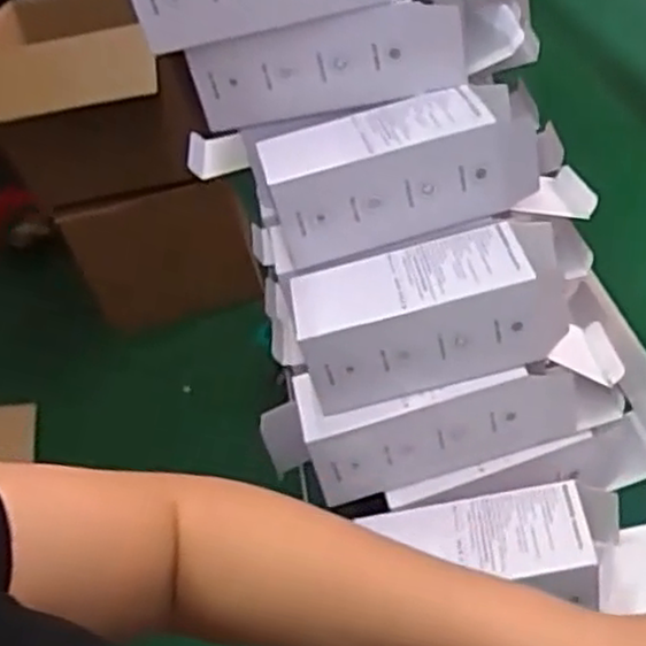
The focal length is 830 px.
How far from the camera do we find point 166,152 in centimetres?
186.5

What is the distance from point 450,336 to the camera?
21.69 inches

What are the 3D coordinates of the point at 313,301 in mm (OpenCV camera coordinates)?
(-5, -15, 575)

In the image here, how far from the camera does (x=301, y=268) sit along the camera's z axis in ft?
1.972

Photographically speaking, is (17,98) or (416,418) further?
(17,98)

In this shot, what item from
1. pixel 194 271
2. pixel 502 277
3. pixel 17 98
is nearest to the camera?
pixel 502 277

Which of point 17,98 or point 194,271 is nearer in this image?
point 17,98

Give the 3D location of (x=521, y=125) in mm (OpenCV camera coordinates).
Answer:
(143, -143, 583)

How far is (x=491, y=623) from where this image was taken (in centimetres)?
32.9

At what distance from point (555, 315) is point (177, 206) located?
1.525 meters

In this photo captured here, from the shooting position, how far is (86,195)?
2027mm

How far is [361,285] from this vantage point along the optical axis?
1.908 feet

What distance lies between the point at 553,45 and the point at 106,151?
3.309 ft

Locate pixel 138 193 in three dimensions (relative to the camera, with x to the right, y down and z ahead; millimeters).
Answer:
(-410, -297, 1993)

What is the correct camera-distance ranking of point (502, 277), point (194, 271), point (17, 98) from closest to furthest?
point (502, 277), point (17, 98), point (194, 271)

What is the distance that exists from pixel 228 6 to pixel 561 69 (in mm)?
1002

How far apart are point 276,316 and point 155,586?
1.774 feet

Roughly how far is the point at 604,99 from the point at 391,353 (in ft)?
3.000

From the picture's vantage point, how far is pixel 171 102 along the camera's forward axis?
69.43 inches

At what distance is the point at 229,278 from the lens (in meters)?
2.042

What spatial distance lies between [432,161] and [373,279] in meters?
0.092

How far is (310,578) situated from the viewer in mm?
364

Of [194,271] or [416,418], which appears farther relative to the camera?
[194,271]
